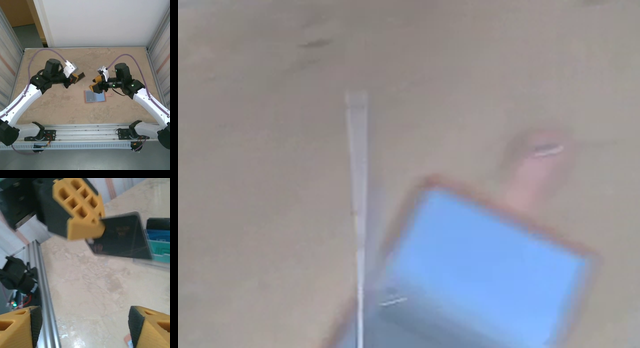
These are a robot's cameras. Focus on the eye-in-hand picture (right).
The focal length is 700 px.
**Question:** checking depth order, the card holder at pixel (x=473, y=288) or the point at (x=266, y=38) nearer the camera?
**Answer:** card holder at pixel (x=473, y=288)

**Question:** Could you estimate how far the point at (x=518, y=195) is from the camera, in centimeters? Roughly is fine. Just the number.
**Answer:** 41

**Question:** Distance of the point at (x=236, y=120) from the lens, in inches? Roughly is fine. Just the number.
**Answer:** 16

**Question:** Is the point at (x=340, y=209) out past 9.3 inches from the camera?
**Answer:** yes

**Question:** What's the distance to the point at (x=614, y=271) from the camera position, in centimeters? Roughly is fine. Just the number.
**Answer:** 40

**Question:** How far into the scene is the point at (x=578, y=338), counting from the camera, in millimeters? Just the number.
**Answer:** 375

